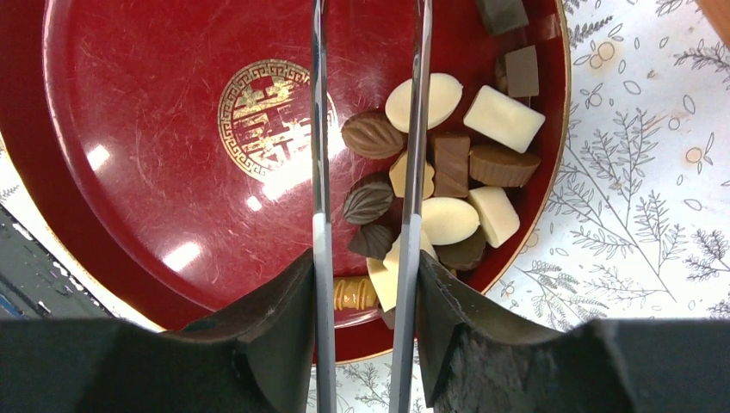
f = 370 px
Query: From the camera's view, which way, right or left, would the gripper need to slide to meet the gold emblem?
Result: Left
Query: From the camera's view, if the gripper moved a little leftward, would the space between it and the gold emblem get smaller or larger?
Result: Smaller
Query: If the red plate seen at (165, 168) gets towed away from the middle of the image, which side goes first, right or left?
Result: Left
